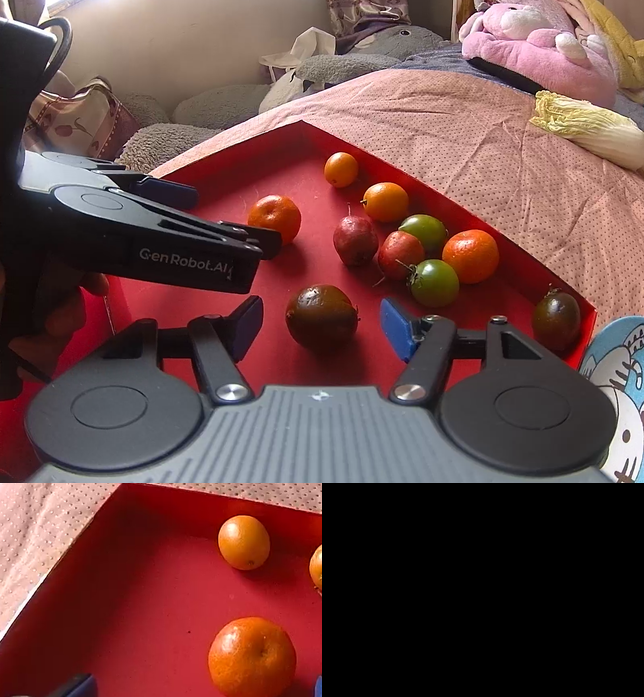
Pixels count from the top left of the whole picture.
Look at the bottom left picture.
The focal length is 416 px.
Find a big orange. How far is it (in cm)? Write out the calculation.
Position in the image: (251, 661)
Opposite edges: (220, 629), (283, 693)
Span in the image = √((283 - 220)² + (693 - 629)²) = 90 px
Real span ≈ 4.0 cm
Distance = focal length × real span / span in the image = 416 × 4.0 / 90 = 18.5 cm
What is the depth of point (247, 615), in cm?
22.7
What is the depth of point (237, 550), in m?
0.237
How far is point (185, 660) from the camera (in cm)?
20.4
